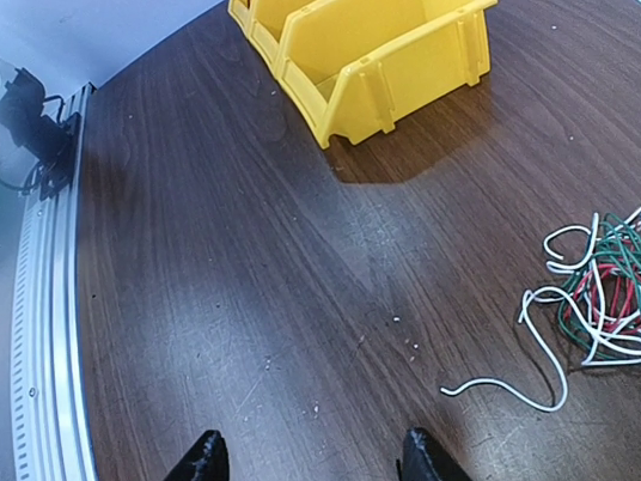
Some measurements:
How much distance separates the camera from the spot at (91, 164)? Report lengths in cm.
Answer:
About 49.7 cm
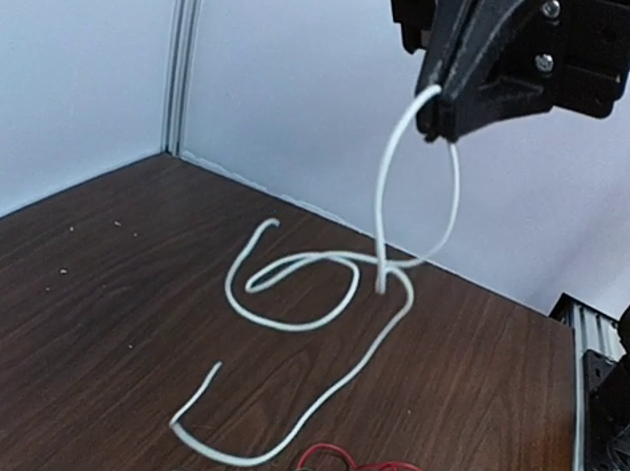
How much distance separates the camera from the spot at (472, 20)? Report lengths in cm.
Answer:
About 10.8 cm
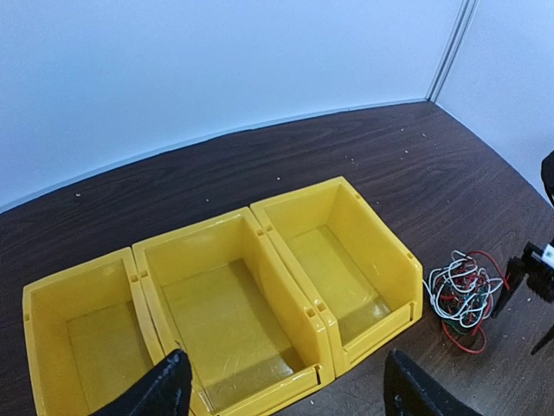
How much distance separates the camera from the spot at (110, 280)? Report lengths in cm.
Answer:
About 24.1 cm
